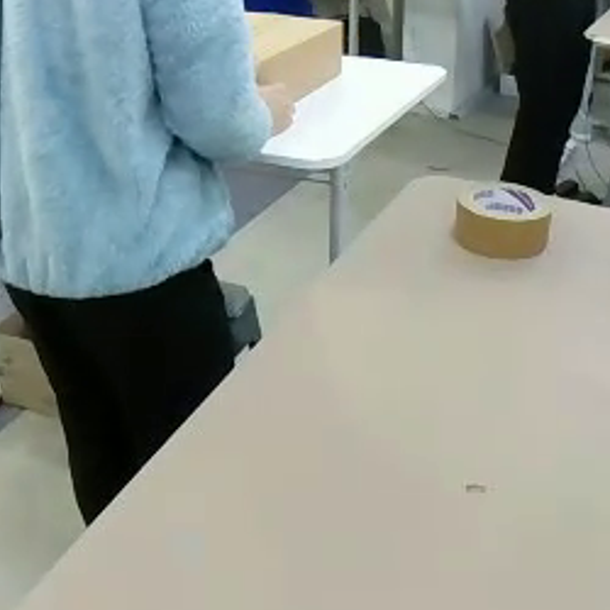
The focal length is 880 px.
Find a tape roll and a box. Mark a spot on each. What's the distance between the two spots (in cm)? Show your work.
Tape roll: at (503, 220), depth ~ 92.6 cm
Box: at (298, 50), depth ~ 136.9 cm
Offset across the image ~ 46.0 cm
Depth offset = 136.9 - 92.6 = 44.3 cm
Distance = sqrt(offset across the image**2 + depth offset**2) = sqrt(46.0**2 + 44.3**2) = 63.9 cm
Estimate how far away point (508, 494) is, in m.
0.652
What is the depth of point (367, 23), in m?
3.878
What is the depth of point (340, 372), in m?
0.775
